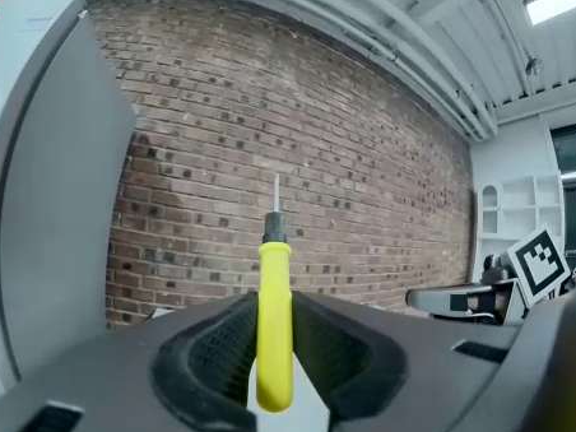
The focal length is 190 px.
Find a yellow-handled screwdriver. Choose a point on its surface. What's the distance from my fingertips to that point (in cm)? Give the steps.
Where the fingertips would meet: pixel (281, 289), depth ≈ 11.0 cm
Yellow-handled screwdriver: pixel (275, 377), depth ≈ 7.5 cm
Ahead = object depth - fingertip depth = 7.5 - 11.0 = -3.5 cm
Right of the fingertips ≈ -0.4 cm
Down from the fingertips ≈ 3.3 cm
Total distance = √(ahead² + right² + down²) = √((-3.5)² + (-0.4)² + 3.3²) = 4.8 cm
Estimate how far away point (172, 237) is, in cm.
70.8
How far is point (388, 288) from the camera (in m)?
1.067
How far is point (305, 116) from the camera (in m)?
0.937
